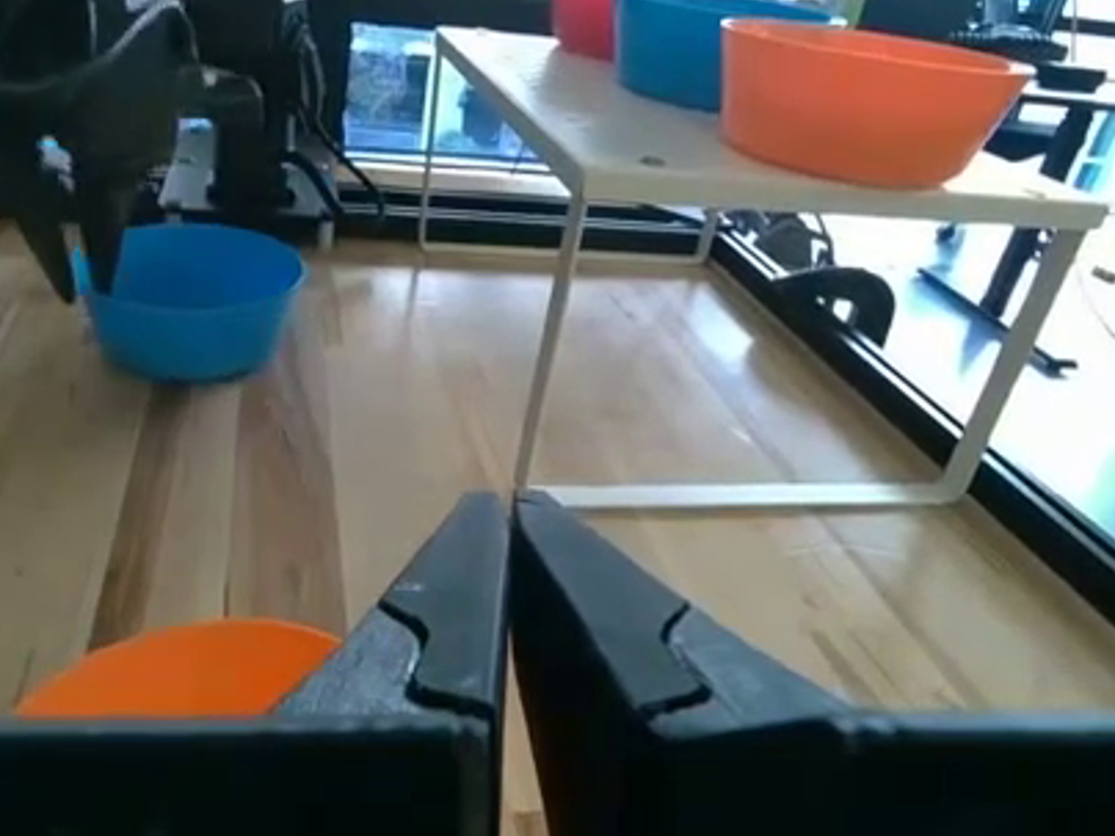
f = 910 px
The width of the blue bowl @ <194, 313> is 0.098 m.
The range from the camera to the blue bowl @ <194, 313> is 0.431 m.
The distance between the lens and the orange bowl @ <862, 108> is 0.334 m.
